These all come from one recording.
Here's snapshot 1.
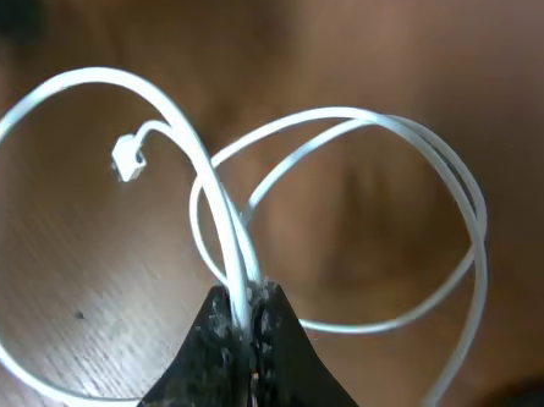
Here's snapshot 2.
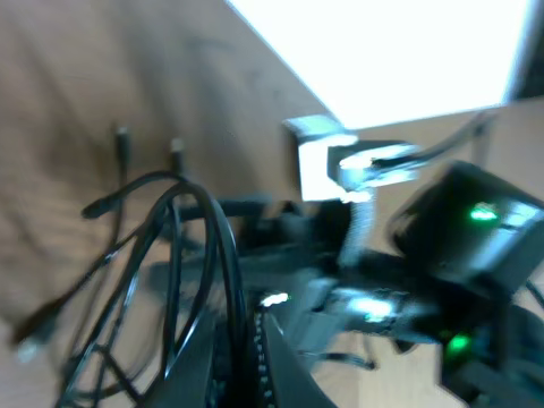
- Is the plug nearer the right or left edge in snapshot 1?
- Left.
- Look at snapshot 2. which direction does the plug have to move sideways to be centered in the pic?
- Right.
